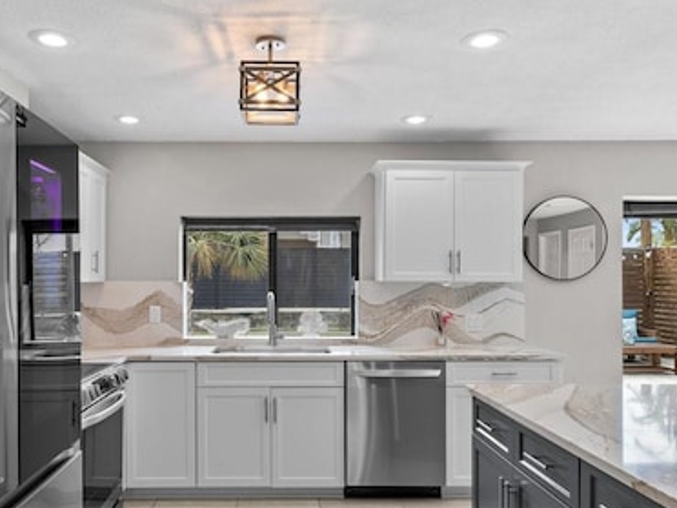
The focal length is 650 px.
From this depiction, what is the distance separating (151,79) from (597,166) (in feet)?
10.8

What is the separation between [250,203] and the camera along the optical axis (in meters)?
4.72

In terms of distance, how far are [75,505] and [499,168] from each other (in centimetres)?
352

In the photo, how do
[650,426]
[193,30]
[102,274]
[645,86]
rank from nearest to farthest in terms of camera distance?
[650,426] → [193,30] → [645,86] → [102,274]

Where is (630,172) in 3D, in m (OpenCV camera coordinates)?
(2.08, -0.58, 4.97)

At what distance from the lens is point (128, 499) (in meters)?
3.94

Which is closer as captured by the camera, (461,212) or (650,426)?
(650,426)

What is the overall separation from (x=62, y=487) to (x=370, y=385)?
2564mm

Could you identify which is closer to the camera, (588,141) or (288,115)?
(288,115)

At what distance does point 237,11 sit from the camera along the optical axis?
247 cm

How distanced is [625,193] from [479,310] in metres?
1.34

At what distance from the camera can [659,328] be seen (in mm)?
5265

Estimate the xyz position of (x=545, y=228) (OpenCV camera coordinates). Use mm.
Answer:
(1471, -173, 4886)

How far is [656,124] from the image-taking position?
4453mm

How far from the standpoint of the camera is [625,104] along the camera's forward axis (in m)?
3.94

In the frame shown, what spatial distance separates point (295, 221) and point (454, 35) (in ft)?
7.42

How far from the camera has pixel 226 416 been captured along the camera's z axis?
4.00 m

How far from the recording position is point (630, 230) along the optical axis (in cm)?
514

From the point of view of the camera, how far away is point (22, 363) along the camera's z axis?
4.70 ft

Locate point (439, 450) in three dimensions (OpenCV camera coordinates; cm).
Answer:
(62, 124, 411)

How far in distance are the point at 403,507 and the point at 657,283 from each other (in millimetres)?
2723

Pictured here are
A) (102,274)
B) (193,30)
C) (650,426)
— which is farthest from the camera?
(102,274)

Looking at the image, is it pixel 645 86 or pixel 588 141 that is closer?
pixel 645 86
